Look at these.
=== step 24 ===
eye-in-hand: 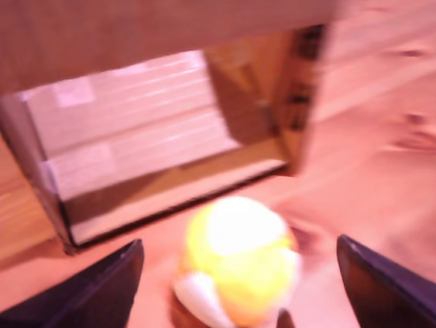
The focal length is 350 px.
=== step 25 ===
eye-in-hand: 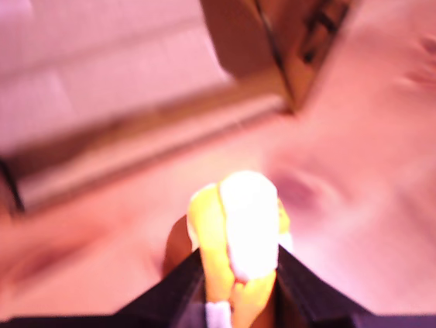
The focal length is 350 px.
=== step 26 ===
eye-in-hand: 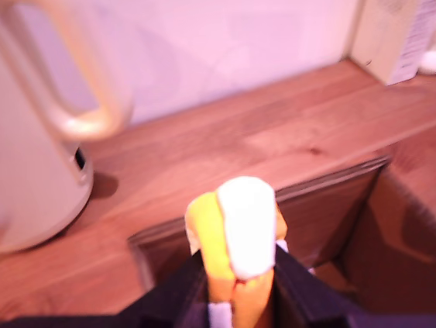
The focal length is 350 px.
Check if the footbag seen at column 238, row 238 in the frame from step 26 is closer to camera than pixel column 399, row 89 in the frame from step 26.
yes
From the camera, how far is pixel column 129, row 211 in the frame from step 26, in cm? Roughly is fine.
39
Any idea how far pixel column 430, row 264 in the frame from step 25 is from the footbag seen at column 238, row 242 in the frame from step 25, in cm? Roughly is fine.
11
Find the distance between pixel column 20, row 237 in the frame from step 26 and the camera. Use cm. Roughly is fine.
33
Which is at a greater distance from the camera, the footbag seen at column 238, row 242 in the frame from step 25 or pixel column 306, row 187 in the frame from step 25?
pixel column 306, row 187 in the frame from step 25
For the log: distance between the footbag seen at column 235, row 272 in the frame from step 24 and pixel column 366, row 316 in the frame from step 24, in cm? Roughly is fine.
5
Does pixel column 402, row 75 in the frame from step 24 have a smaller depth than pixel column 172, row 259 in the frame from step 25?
no
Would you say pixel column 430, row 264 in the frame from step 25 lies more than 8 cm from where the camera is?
yes
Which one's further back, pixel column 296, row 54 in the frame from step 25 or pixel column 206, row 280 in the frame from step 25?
pixel column 296, row 54 in the frame from step 25
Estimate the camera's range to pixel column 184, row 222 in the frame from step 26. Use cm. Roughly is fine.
17
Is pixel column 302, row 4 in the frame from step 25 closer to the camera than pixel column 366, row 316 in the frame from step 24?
no
